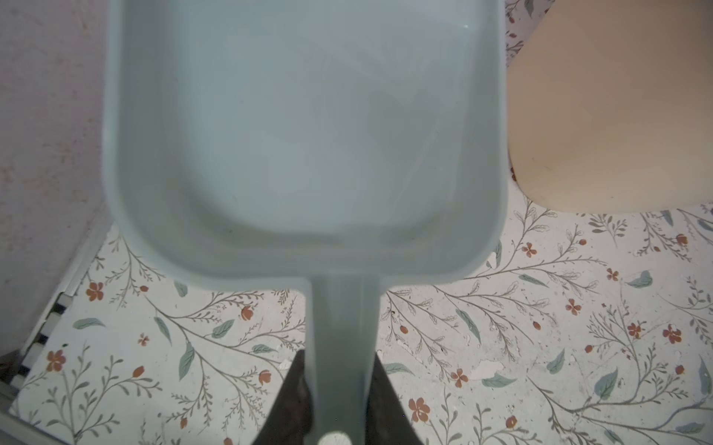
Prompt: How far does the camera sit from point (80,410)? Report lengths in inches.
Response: 9.0 in

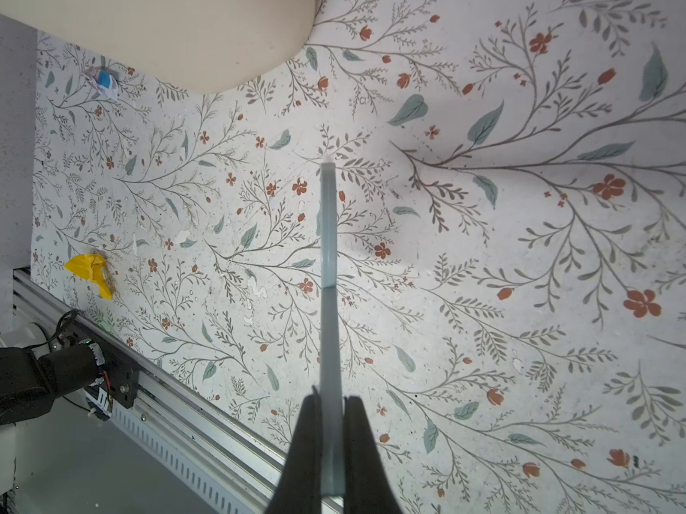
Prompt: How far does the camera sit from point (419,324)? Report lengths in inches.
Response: 10.2 in

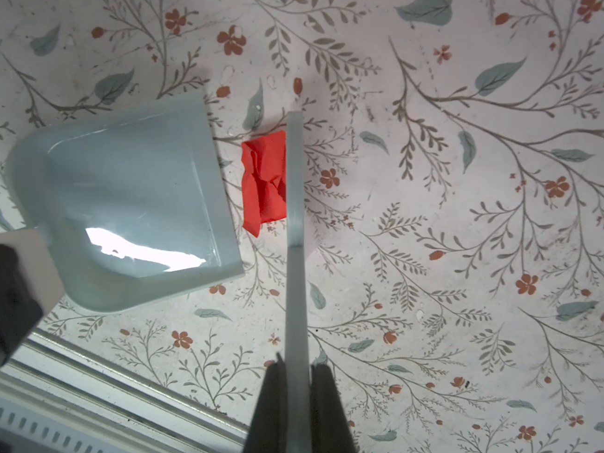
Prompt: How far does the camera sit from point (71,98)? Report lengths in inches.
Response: 8.0 in

